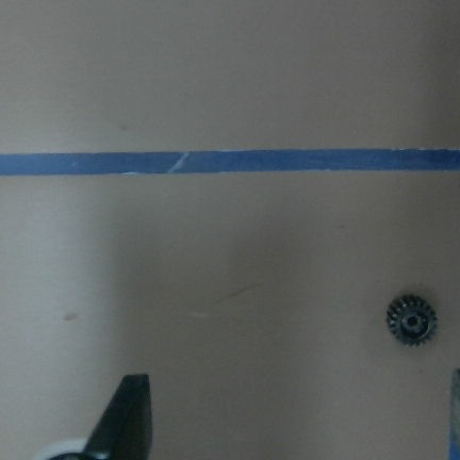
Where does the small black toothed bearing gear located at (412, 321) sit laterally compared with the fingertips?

About 6.1 cm to the right, I think.

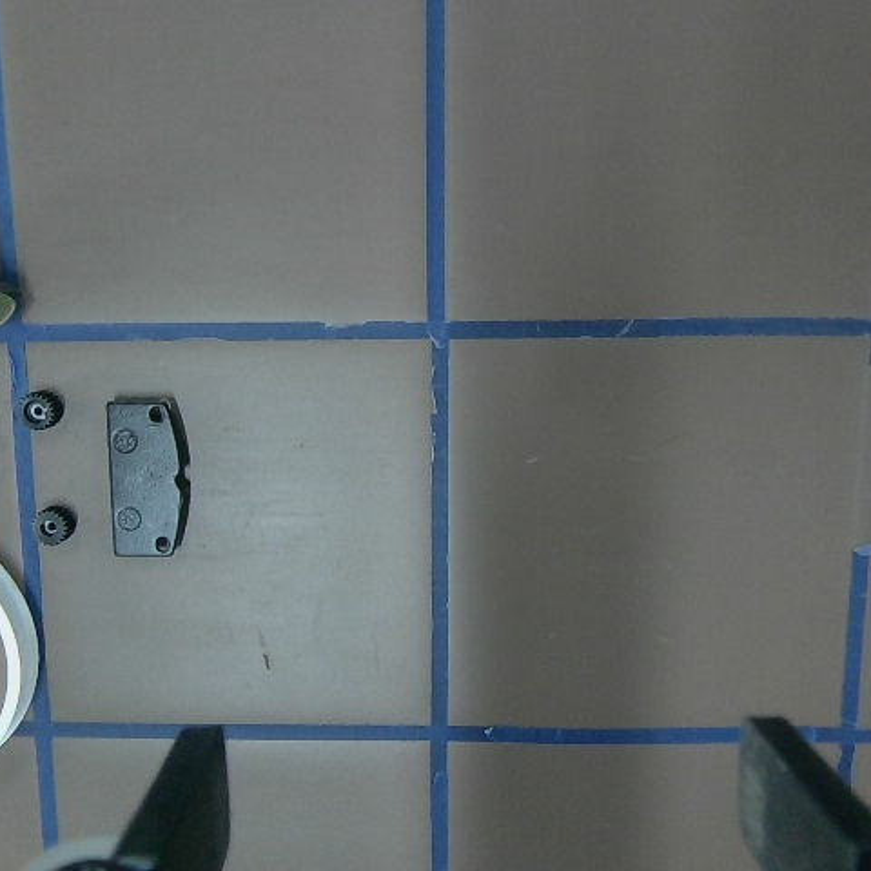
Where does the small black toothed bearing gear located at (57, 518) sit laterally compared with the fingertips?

About 21.9 cm to the left, I think.

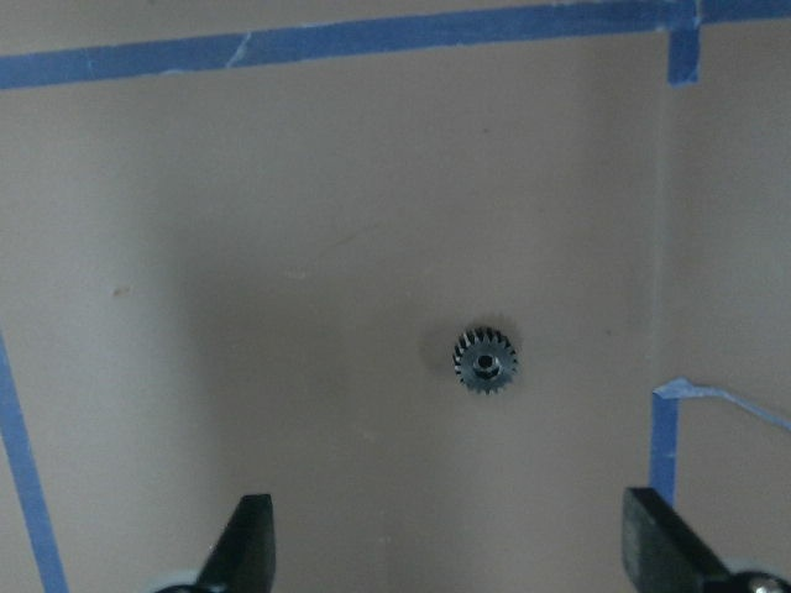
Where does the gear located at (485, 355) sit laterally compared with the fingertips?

About 1.7 cm to the right, I think.

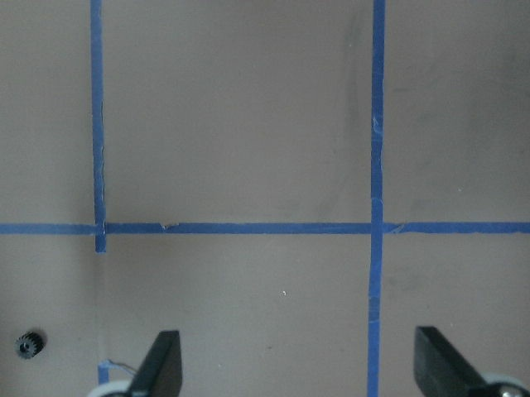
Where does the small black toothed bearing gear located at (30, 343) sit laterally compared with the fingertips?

About 22.6 cm to the left, I think.

